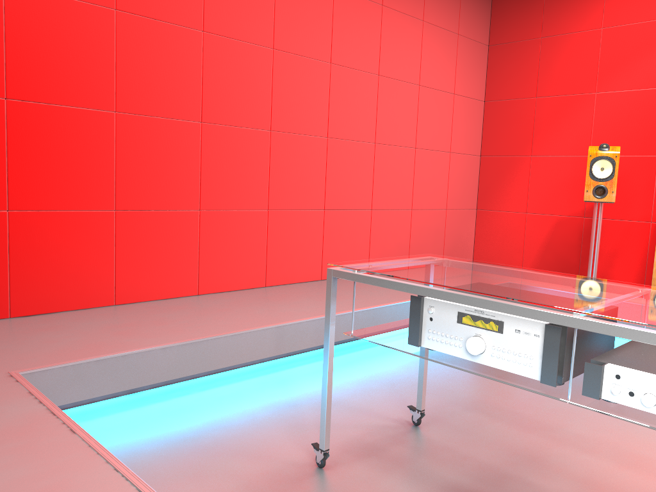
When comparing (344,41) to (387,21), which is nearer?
(344,41)

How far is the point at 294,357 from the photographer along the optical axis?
307cm

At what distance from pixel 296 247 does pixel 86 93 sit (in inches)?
64.1

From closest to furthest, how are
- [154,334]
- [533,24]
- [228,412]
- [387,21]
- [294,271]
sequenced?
[228,412]
[154,334]
[294,271]
[387,21]
[533,24]

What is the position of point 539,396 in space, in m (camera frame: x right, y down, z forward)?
(0.98, 0.70, 2.63)

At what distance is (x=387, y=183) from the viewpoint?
4423 mm

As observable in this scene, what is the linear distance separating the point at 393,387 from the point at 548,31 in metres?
3.63

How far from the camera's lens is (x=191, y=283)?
3297 millimetres

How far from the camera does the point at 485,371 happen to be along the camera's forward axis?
1.46 meters

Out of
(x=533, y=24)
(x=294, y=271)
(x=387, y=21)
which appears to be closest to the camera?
(x=294, y=271)

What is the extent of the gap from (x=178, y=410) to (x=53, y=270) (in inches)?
40.0

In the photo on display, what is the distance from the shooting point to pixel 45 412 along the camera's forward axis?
1.64 metres

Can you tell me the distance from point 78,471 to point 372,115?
3.38 m

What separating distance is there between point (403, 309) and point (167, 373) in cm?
156

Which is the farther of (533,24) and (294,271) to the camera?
(533,24)

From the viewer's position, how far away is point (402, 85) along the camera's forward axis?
14.5 feet

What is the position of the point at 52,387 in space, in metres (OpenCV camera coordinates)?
(-0.98, 0.50, 2.03)

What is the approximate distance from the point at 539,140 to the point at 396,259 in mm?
3464

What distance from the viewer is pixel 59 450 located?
1421 mm

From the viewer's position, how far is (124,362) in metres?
2.21

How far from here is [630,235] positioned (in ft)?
14.5

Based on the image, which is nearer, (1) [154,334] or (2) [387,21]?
(1) [154,334]

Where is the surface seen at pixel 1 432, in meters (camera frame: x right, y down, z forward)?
(-0.86, 0.49, 1.50)
